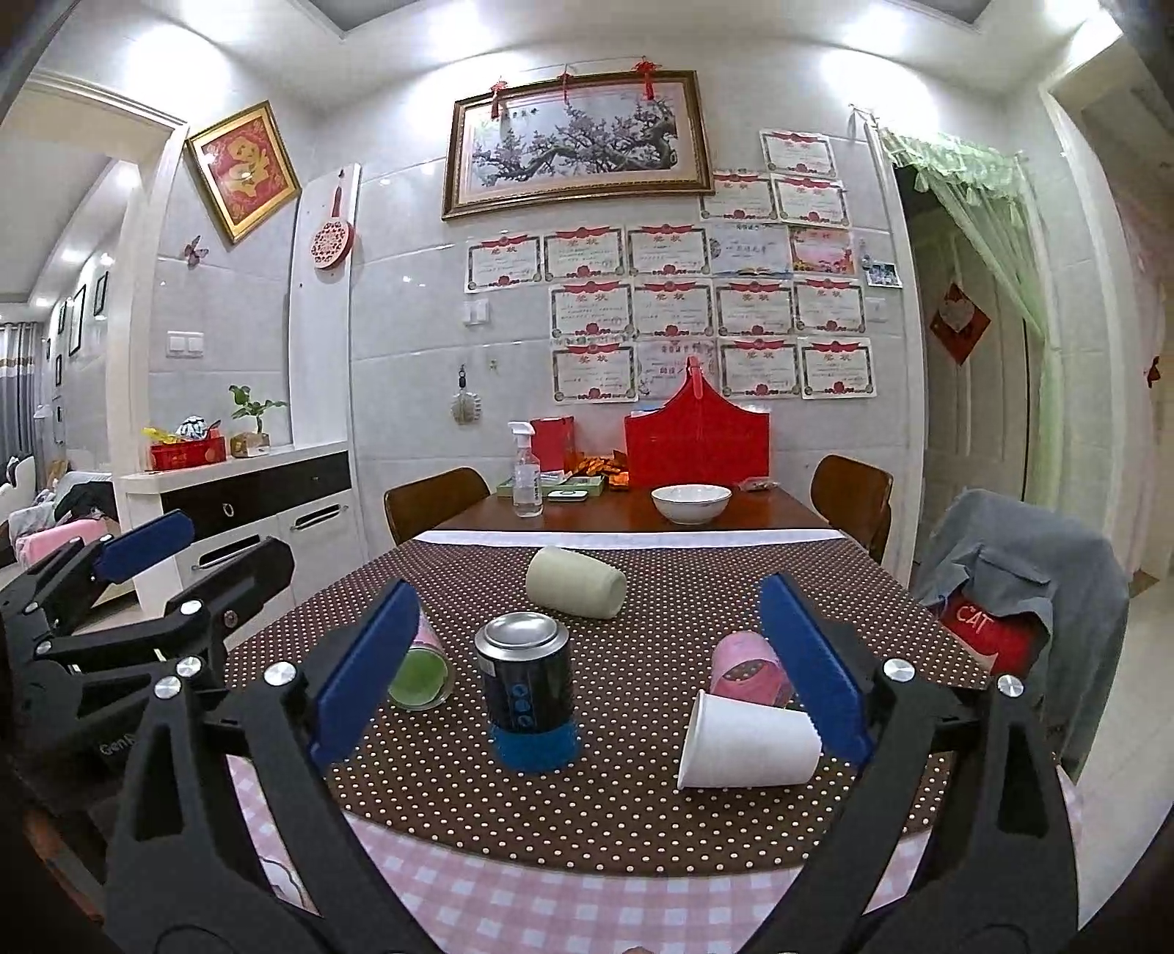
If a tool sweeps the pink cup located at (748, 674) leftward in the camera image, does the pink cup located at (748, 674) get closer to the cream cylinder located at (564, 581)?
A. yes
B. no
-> A
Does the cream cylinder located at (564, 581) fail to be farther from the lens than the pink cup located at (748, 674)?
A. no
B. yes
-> A
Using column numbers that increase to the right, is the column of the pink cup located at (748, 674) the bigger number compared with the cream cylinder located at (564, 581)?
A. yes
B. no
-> A
